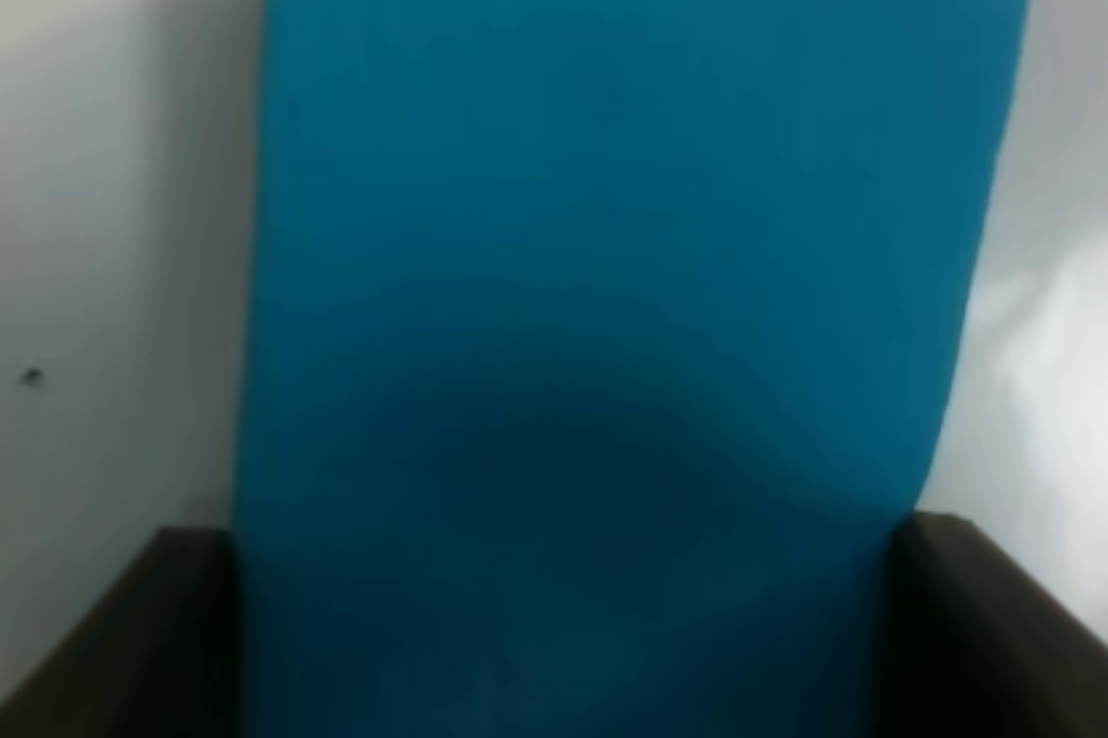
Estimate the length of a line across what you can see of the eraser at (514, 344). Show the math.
True span ≈ 4.6 cm
Edge pixels: (250, 328), (950, 372)
Apparent span = √((950 − 250)² + (372 − 328)²) = 701 px
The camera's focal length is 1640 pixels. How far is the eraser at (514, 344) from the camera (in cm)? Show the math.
Depth = focal length × true span / apparent span = 1640 × 4.6 / 701 = 10.8 cm
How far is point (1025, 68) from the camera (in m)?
0.13
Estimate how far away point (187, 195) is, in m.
0.12
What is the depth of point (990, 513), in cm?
13.2
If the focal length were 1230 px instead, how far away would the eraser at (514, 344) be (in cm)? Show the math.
Depth = focal length × true span / apparent span = 1230 × 4.6 / 701 = 8.1 cm
